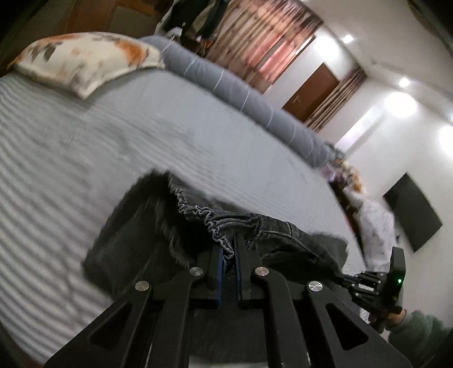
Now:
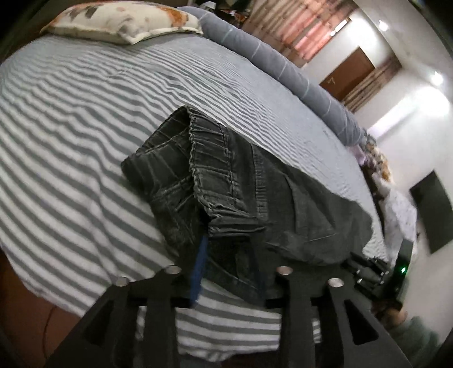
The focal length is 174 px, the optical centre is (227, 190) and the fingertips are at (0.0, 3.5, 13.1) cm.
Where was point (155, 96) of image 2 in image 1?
[106, 168]
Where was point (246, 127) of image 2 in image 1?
[202, 186]
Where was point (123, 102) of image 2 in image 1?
[73, 182]
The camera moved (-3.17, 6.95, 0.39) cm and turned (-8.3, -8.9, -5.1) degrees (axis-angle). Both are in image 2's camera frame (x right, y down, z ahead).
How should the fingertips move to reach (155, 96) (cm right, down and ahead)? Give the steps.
Match in image 1: (106, 168)
Lens distortion: too large to triangulate
Estimated depth ≈ 23.6 cm
Right of the camera ≈ -11.8 cm
Down from the camera ≈ -15.4 cm
From the fingertips = (right, down, depth) - fingertips = (-11.8, -15.4, 23.6) - (0.0, 3.5, 13.1) = (-11.8, -18.9, 10.5) cm
Between the fingers? no
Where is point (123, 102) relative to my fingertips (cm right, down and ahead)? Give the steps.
Match in image 1: (73, 182)
Lens distortion: too large to triangulate
Estimated depth ≈ 19.6 cm
Right of the camera ≈ -15.2 cm
Down from the camera ≈ -12.9 cm
From the fingertips = (right, down, depth) - fingertips = (-15.2, -12.9, 19.6) - (0.0, 3.5, 13.1) = (-15.2, -16.4, 6.5) cm
Between the fingers? no
